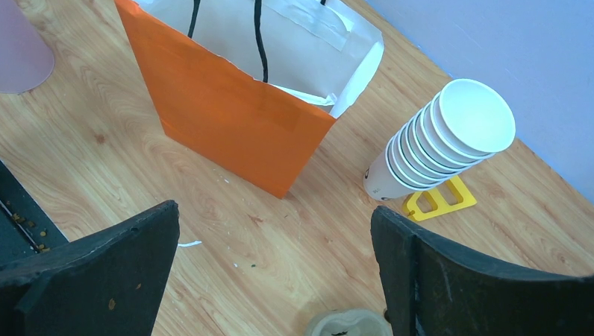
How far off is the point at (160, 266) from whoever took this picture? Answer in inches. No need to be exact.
5 inches.
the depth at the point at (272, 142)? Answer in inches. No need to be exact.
Its depth is about 13 inches.
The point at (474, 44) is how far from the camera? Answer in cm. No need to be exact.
I'd estimate 60 centimetres.
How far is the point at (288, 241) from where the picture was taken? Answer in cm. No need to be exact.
48 centimetres.
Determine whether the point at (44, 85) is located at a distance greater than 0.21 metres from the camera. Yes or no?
Yes.
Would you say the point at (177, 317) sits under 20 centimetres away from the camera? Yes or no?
No.
